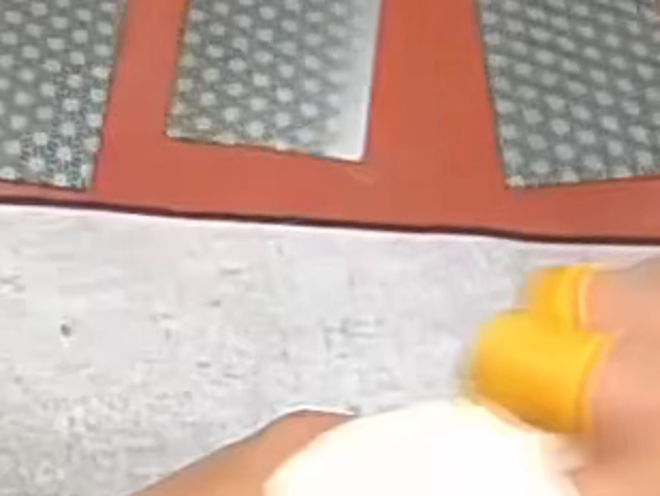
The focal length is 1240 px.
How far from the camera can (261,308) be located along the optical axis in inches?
14.89

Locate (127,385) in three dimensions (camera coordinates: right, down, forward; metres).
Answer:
(-0.061, 0.041, 0.366)

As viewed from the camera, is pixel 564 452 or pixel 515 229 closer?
pixel 564 452

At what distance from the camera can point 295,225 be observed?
15.30 inches

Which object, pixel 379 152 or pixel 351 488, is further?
pixel 379 152

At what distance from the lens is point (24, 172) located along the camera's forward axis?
0.382 meters

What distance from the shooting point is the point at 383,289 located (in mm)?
383

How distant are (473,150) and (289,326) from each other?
7.8 cm

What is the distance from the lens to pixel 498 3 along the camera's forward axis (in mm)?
414

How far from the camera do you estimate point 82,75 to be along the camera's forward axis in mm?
397

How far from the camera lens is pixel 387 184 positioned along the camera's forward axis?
0.388m

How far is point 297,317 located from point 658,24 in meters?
0.154

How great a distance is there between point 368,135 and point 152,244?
0.076 m

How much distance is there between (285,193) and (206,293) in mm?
40

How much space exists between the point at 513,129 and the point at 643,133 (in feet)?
0.134

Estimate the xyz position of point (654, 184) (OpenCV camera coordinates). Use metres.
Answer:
(0.100, -0.019, 0.393)

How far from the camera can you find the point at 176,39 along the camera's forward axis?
0.404 m

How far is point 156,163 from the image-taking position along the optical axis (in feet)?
1.270

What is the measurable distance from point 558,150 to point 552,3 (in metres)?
0.054

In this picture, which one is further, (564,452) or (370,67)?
(370,67)

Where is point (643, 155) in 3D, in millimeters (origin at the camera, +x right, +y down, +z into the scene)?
(98, -29, 397)
